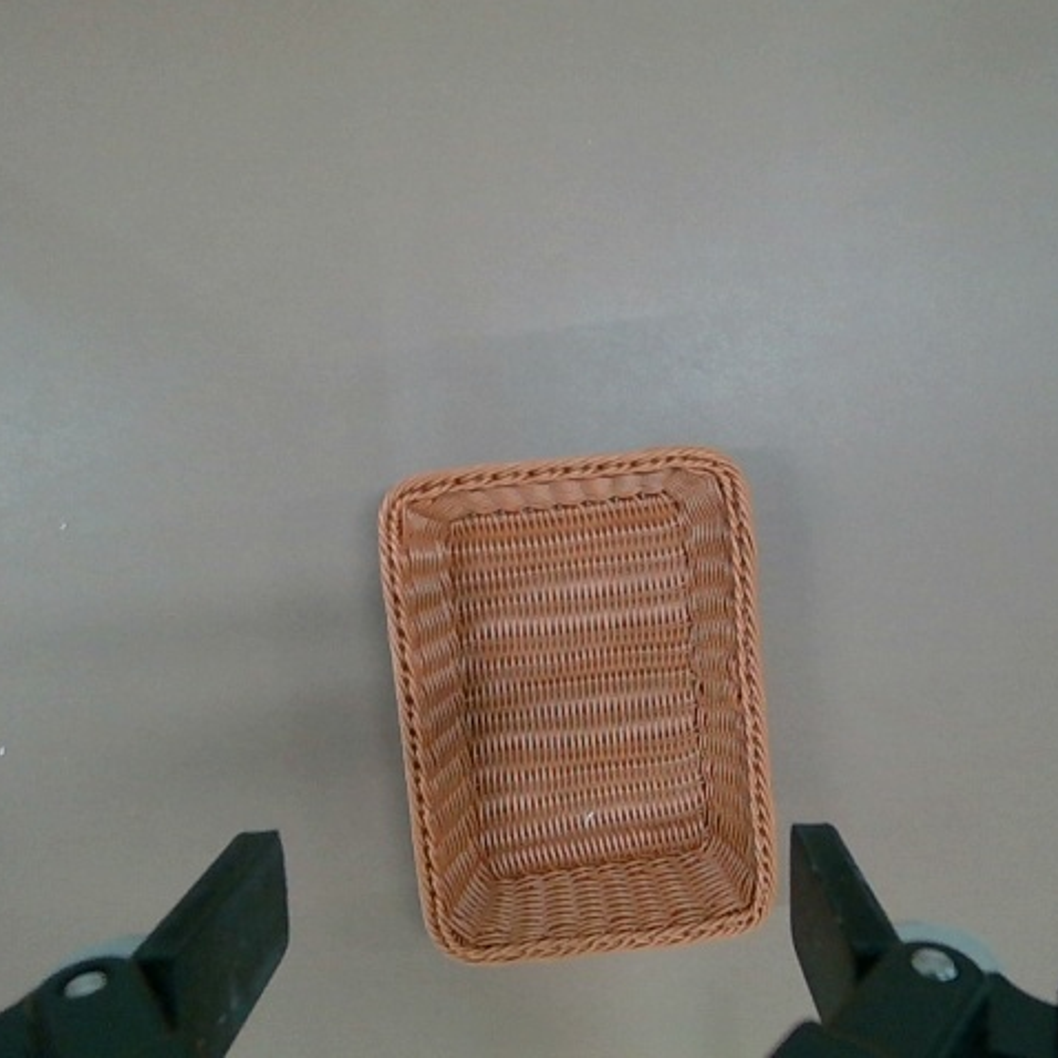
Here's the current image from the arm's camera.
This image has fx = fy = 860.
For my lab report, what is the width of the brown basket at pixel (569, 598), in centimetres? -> 23.9 cm
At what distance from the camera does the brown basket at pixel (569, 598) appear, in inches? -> 24.3 in
